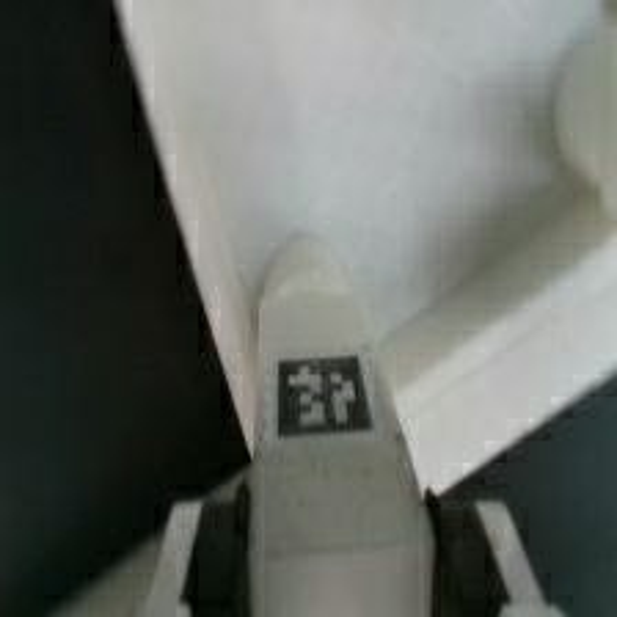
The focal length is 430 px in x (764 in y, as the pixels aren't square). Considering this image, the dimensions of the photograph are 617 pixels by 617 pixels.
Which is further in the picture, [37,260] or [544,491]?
[544,491]

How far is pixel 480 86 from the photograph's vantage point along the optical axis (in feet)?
0.504

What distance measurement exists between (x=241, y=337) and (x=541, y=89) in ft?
0.382

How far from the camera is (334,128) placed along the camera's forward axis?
0.153m

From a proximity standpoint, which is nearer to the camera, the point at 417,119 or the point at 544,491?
the point at 417,119

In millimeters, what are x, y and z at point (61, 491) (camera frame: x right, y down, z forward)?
(-100, 42, 173)

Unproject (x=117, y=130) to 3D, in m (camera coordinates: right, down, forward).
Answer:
(-0.067, -0.033, 0.149)

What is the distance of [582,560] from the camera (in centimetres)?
19.8

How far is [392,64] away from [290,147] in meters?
0.039

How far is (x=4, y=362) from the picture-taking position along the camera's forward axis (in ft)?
0.530

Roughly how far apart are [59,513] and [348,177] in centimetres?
13.7

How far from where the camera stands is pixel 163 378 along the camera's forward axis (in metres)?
0.168

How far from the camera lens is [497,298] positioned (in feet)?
0.493

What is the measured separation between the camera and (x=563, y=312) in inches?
5.63

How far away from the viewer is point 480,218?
162mm

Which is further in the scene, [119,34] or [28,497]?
[28,497]

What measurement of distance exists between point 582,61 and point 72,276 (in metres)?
0.181

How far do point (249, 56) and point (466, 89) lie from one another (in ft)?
0.249

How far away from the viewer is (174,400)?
0.170 meters

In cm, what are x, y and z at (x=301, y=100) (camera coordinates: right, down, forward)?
(-0.4, -4.0, 15.0)

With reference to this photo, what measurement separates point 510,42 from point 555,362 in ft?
0.208
